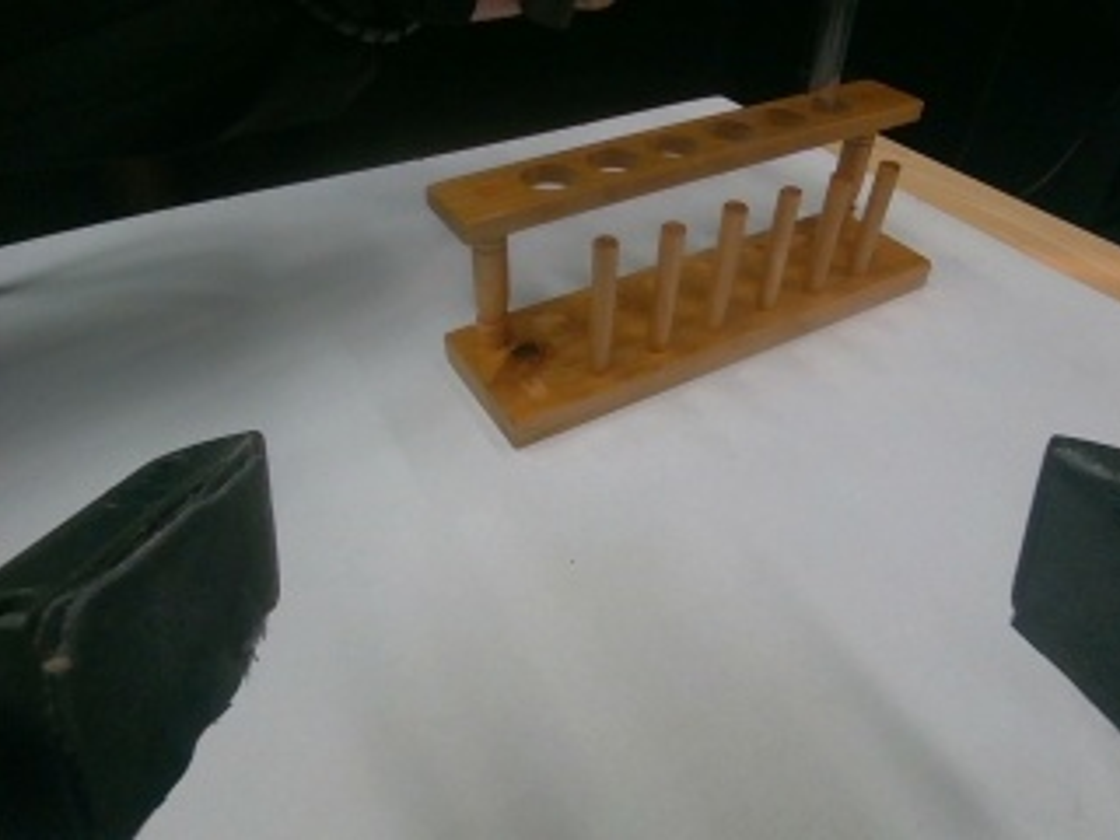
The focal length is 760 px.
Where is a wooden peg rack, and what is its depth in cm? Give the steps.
Location: (558, 358)
Endpoints: (660, 131), (716, 366)
Size in the image = sqrt((716 - 660)^2 + (366 - 131)^2) = 242 px
True size: about 10.4 cm
Distance from the camera = focal length * true size / size in the image = 760 * 10.4 / 242 = 32.7 cm
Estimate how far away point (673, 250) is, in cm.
29.1
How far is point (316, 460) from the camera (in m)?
0.300
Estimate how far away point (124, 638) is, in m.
0.062
